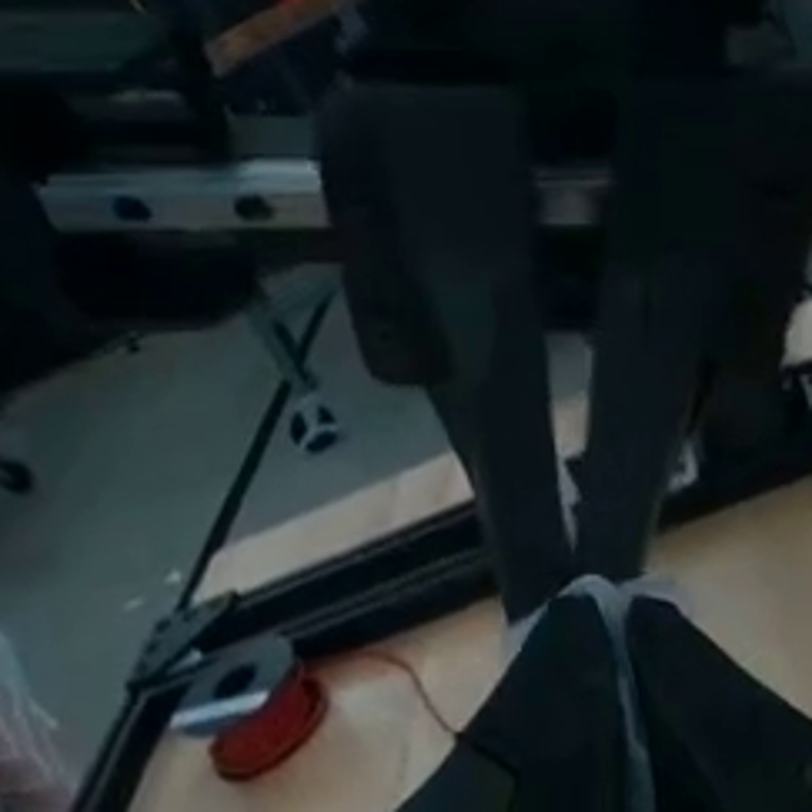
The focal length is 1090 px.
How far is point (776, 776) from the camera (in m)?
0.069
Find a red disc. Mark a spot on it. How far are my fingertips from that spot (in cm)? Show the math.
Where the fingertips would meet: pixel (628, 649), depth ≈ 11.0 cm
Red disc: pixel (272, 733), depth ≈ 51.4 cm
Forward = object depth - fingertip depth = 51.4 - 11.0 = 40.4 cm
Right of the fingertips ≈ -13.2 cm
Down from the fingertips ≈ 11.1 cm
Distance = √(forward² + right² + down²) = √(40.4² + (-13.2)² + 11.1²) = 43.9 cm
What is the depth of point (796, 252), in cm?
15.8
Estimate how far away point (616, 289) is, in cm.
14.5
